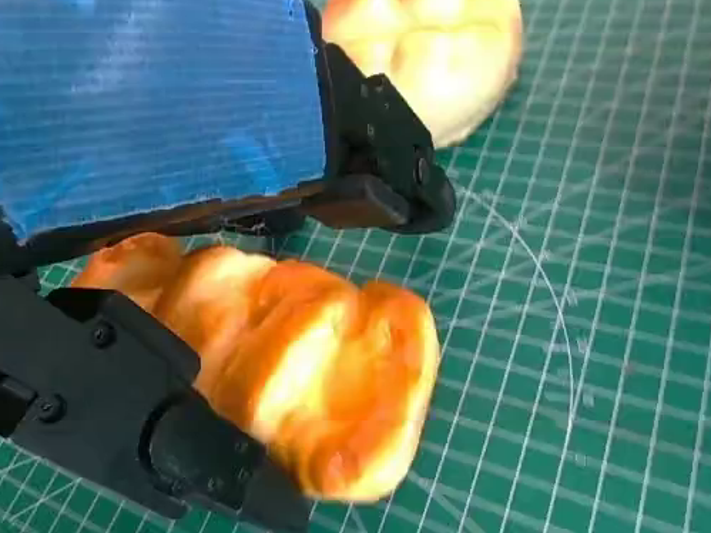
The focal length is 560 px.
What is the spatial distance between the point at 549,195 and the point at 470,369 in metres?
0.068

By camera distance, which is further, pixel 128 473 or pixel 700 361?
pixel 700 361

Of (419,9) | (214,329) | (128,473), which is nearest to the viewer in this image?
(128,473)

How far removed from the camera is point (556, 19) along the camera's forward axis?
0.239 metres

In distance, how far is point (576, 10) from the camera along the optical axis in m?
0.239

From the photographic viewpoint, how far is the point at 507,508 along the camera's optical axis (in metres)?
0.144

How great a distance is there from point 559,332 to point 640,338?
0.069 feet

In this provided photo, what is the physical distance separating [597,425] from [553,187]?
8.2 cm

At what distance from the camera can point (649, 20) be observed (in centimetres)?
22.6

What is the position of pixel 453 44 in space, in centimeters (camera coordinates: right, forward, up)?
(3.2, 18.8, 7.3)

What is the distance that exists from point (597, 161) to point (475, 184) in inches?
1.61

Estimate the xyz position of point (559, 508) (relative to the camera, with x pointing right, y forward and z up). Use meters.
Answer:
(0.051, 0.142, -0.061)

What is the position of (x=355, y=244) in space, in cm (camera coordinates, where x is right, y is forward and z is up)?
(0.0, 20.0, 0.8)

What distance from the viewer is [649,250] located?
17.4 centimetres

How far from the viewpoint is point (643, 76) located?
212 millimetres

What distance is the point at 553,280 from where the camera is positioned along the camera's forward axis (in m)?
0.176

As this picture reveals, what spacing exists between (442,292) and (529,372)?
0.121ft

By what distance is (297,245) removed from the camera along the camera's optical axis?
206mm

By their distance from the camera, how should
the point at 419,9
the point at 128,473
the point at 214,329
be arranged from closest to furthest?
1. the point at 128,473
2. the point at 214,329
3. the point at 419,9

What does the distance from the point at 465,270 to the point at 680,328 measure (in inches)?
2.45

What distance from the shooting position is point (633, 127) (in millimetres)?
200

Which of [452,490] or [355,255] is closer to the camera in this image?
[452,490]

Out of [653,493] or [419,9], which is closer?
[653,493]
